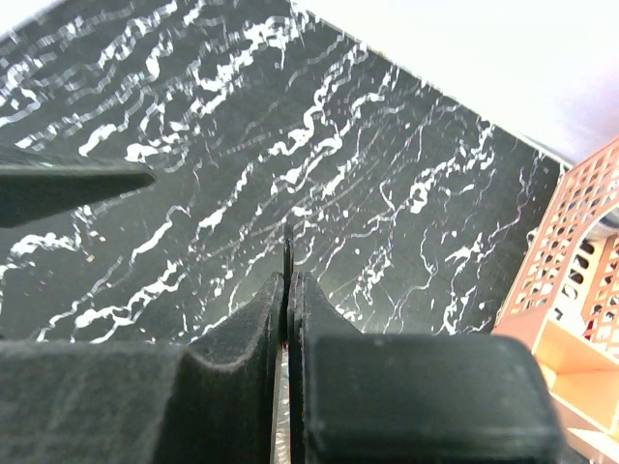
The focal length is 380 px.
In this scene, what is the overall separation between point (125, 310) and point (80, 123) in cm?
24.4

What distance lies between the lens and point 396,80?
1.798 ft

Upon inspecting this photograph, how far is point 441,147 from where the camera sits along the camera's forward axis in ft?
1.681

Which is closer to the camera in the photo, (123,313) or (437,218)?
(123,313)

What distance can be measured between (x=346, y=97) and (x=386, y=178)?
0.440 feet

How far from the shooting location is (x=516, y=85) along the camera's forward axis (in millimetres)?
514

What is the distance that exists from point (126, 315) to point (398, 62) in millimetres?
498

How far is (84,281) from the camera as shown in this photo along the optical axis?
0.391 meters

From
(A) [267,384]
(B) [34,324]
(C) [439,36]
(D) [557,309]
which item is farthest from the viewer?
(C) [439,36]

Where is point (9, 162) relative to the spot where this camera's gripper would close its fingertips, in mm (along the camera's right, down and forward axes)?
(-95, -42, -21)

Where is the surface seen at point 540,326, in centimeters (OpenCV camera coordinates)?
(20.8, 8.2, 34.1)

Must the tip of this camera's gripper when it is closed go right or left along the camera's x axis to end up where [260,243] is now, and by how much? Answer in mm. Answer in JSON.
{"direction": "left", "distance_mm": 48}

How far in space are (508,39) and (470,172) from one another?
173 mm

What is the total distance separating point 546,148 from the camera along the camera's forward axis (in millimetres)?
535

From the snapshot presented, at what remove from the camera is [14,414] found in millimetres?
30

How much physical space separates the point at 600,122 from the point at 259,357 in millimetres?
595

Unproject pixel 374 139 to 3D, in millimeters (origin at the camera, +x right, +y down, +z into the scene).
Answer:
(85, -127, 503)

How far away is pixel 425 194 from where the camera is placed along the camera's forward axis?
481 mm

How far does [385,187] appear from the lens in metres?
0.478

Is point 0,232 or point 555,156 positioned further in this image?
point 555,156

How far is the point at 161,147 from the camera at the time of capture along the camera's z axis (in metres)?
0.460

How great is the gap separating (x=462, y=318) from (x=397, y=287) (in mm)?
81

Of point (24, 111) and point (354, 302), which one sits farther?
point (24, 111)

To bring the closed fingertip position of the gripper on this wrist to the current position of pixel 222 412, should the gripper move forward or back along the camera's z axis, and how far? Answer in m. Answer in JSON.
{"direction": "back", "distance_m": 0.099}

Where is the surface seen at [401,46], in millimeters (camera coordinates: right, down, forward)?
(137, -281, 563)

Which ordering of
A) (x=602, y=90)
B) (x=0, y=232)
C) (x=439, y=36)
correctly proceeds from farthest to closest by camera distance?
1. (x=439, y=36)
2. (x=602, y=90)
3. (x=0, y=232)

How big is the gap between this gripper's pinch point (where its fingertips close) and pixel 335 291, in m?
0.276
